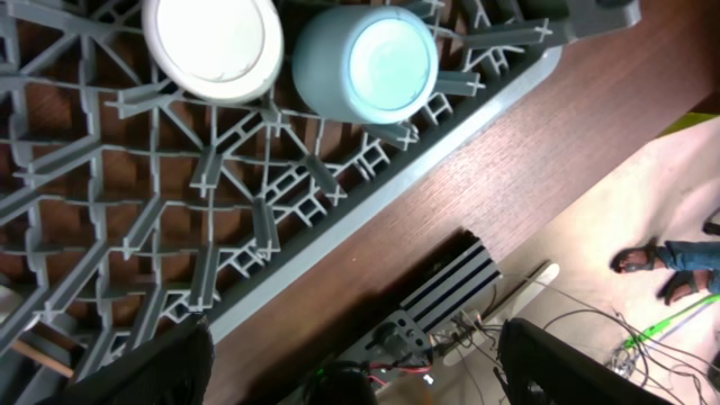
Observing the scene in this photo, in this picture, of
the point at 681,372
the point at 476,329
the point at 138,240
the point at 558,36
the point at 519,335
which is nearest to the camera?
the point at 519,335

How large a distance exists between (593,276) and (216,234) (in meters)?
1.979

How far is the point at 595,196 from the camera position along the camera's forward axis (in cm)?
158.9

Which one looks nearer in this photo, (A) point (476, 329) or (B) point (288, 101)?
(B) point (288, 101)

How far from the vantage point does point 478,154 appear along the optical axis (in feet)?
1.148

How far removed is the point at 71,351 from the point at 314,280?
206 millimetres

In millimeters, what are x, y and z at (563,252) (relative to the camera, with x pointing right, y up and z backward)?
(938, -231, -1651)

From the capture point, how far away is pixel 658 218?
1.772 m

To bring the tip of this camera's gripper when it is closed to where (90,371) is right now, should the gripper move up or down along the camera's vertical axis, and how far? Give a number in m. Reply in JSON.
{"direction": "down", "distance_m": 0.081}

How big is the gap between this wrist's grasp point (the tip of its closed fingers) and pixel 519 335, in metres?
0.040

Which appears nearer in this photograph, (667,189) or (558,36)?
(558,36)

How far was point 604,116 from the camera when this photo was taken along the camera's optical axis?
0.381 meters

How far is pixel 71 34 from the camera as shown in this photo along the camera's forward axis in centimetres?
21.5

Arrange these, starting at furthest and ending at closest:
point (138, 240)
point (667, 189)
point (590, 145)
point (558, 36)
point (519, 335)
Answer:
1. point (667, 189)
2. point (590, 145)
3. point (558, 36)
4. point (138, 240)
5. point (519, 335)

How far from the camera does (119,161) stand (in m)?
0.260

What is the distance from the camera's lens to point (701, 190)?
1793mm

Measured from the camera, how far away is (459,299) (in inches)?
14.87

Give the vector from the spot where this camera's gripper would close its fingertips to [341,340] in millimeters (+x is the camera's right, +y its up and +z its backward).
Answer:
(-16, -110, -286)

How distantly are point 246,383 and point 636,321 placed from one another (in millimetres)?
2407

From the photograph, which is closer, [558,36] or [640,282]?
[558,36]

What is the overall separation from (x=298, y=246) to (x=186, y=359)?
0.719 feet

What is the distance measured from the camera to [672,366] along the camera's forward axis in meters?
2.263

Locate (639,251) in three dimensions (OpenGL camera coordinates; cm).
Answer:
(140.4, -24.7, -179.6)

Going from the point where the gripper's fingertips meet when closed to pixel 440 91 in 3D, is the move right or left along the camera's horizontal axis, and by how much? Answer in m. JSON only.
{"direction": "right", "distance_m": 0.054}

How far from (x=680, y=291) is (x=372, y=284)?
2.401 m

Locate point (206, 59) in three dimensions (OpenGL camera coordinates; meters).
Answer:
(-0.067, 0.064, -0.163)

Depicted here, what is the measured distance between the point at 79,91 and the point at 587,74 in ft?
1.411
